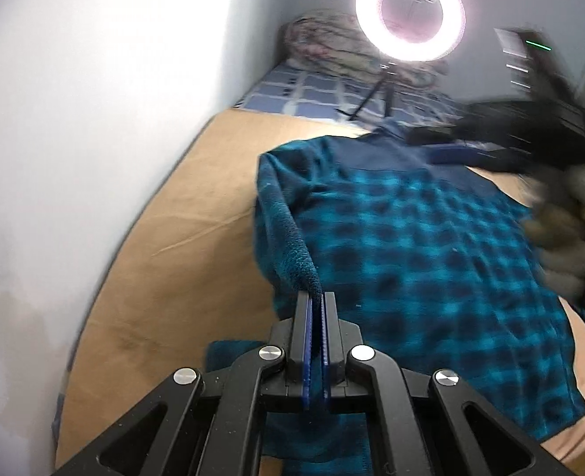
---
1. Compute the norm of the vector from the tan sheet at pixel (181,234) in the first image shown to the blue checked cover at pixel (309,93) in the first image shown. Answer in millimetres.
689mm
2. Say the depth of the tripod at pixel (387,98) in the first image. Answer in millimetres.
611mm
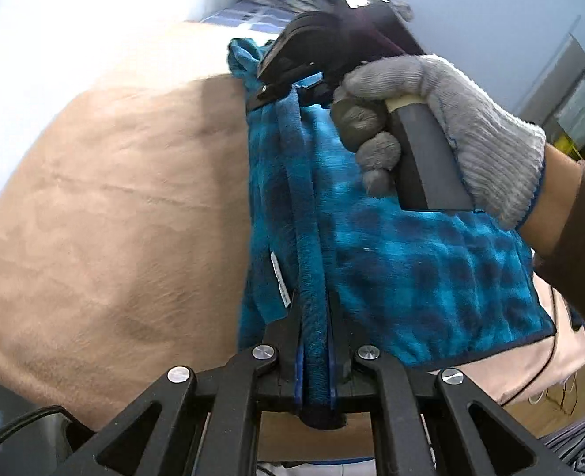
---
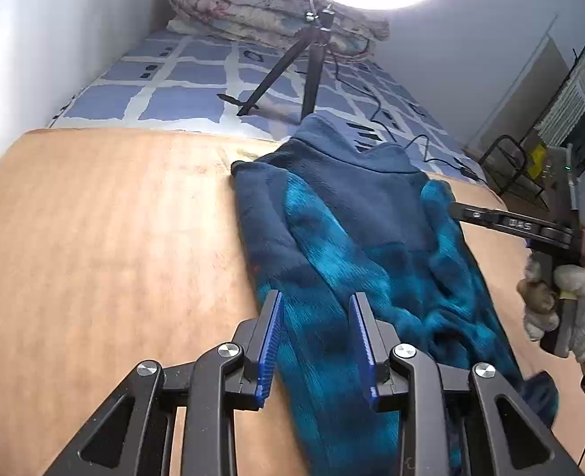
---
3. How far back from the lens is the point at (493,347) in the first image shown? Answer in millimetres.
251mm
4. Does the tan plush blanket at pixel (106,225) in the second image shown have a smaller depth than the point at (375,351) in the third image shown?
no
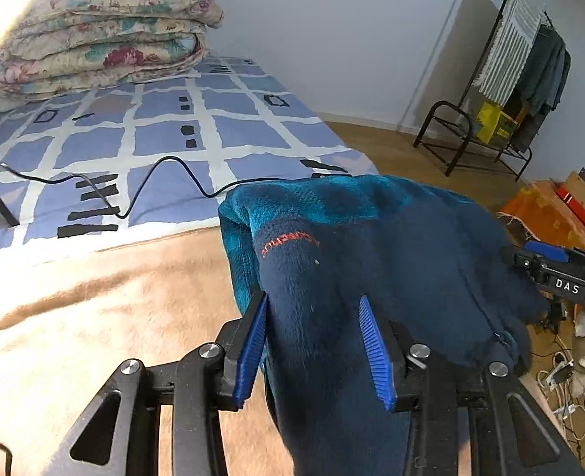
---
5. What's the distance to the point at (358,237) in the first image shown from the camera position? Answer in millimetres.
356mm
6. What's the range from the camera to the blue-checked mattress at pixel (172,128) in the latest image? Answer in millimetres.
444mm
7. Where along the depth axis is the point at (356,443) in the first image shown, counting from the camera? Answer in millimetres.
172mm
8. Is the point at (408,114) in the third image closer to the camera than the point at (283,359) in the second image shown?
no
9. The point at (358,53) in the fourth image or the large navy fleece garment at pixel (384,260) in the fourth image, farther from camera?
the point at (358,53) in the fourth image
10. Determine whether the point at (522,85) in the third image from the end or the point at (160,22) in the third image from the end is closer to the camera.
the point at (160,22) in the third image from the end
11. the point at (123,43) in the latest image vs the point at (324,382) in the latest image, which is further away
the point at (123,43) in the latest image
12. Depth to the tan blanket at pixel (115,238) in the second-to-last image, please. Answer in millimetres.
201mm
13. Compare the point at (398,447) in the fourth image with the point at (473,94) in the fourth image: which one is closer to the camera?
the point at (398,447) in the fourth image
